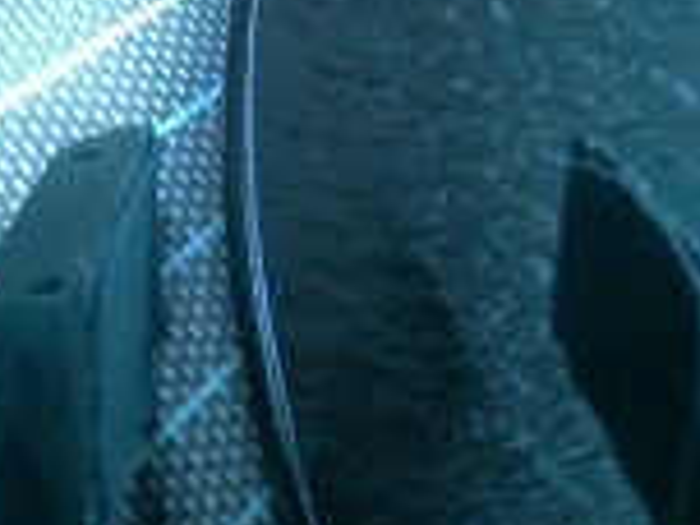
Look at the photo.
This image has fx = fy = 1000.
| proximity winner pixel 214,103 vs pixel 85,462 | Pixel 85,462 |
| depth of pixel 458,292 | 11.5 centimeters |
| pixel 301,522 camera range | 8.7 centimeters |
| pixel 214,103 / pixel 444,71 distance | 2.9 centimeters |
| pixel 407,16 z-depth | 12.0 centimeters |
